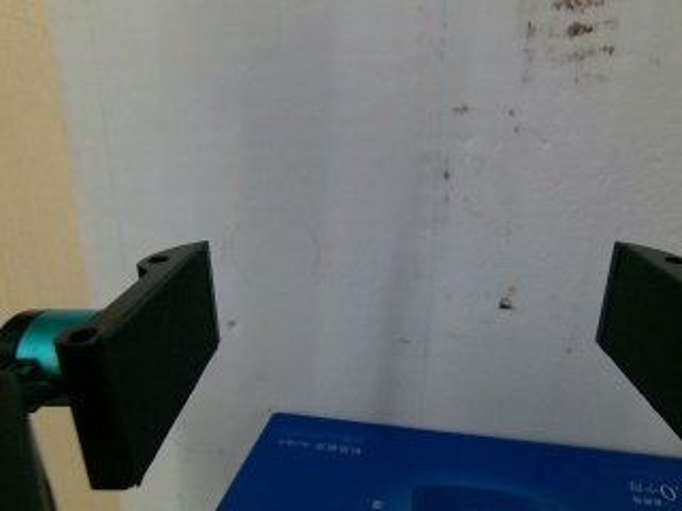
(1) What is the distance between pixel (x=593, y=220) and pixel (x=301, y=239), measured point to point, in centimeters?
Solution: 14.9cm
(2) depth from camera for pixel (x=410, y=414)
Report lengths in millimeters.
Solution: 268mm
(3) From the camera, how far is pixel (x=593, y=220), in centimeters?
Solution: 22.0cm
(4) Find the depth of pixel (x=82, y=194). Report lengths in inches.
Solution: 10.6in
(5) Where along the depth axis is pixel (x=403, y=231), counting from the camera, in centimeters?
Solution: 24.0cm
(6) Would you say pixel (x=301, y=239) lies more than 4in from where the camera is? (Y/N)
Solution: Y
